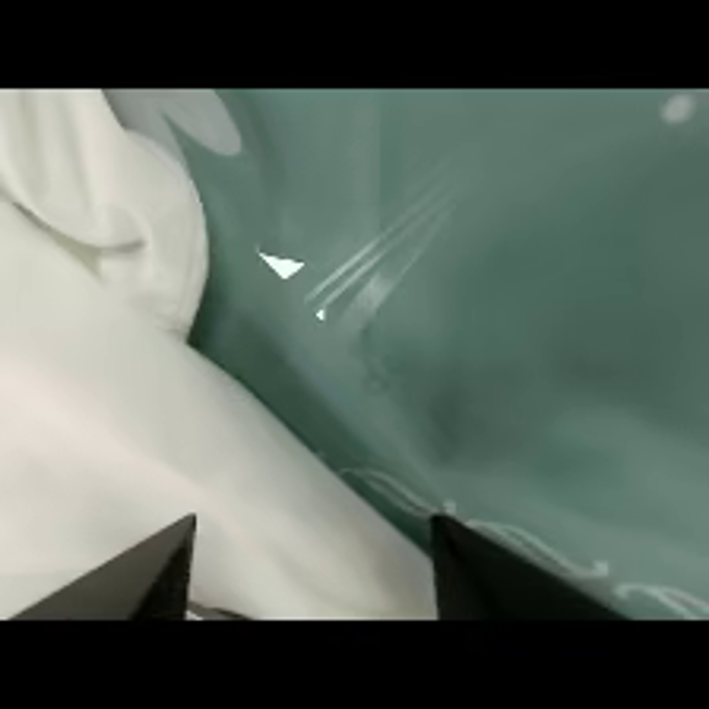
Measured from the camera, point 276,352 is 6.8 inches away.
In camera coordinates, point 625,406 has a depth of 5.1 inches.
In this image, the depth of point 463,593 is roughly 6.7 inches.
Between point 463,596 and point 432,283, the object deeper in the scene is point 463,596.
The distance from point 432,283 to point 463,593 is 3.0 inches.
